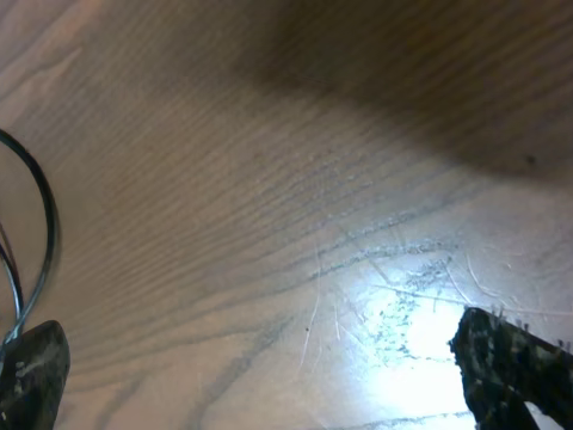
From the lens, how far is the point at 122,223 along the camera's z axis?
0.704ft

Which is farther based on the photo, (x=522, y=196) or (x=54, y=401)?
(x=522, y=196)

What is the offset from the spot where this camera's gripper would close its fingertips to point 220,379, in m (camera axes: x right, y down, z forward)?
(-0.029, 0.058, 0.121)

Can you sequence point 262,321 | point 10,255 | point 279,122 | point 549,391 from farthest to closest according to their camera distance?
point 10,255 > point 262,321 > point 279,122 > point 549,391

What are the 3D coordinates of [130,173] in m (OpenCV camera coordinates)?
(-0.086, -0.023, 0.205)

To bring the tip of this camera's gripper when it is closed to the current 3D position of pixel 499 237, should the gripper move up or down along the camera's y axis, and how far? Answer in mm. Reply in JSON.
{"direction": "up", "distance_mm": 26}

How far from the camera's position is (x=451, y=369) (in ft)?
0.566

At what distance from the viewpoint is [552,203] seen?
148 millimetres

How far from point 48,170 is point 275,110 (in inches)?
5.97

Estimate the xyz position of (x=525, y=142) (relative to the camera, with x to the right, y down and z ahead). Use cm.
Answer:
(8.5, -2.6, 14.6)

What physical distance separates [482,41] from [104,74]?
0.575 ft

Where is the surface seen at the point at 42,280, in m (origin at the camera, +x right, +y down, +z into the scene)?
(-0.166, 0.044, 0.248)

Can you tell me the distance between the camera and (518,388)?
7.9 centimetres

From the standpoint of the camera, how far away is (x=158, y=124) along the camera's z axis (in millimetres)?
193

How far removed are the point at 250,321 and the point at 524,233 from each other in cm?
12.8

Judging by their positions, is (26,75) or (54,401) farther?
(26,75)

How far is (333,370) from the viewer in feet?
0.627

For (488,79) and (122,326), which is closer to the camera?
(488,79)

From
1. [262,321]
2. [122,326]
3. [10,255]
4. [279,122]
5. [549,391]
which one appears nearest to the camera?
[549,391]

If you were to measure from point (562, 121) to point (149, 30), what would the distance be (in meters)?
0.177

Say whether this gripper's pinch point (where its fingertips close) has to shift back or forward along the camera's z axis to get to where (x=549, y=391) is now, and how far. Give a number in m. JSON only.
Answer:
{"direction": "back", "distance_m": 0.023}

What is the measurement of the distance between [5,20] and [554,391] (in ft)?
0.958

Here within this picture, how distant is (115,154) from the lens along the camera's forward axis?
0.206 metres

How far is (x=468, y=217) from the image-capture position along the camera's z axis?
157mm

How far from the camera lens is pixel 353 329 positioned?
0.183m

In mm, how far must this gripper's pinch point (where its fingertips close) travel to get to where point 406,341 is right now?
105

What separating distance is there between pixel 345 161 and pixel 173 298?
12.2 centimetres
